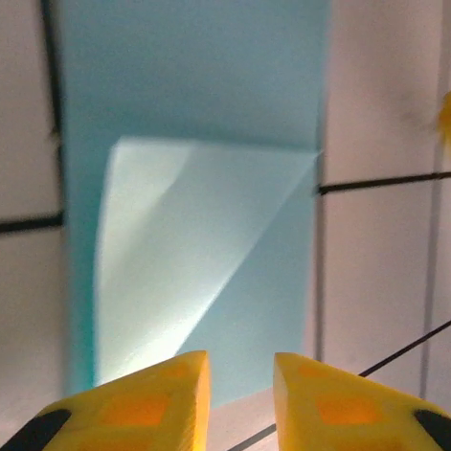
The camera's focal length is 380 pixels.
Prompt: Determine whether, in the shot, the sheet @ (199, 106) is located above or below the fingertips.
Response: Above.

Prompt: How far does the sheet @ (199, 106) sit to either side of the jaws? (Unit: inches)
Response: 0.5 inches left.

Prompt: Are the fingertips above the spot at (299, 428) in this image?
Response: Yes.

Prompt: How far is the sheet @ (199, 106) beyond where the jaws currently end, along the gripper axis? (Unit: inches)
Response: ~2.2 inches.

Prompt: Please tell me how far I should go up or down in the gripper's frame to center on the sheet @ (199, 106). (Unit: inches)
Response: 2.1 inches up.

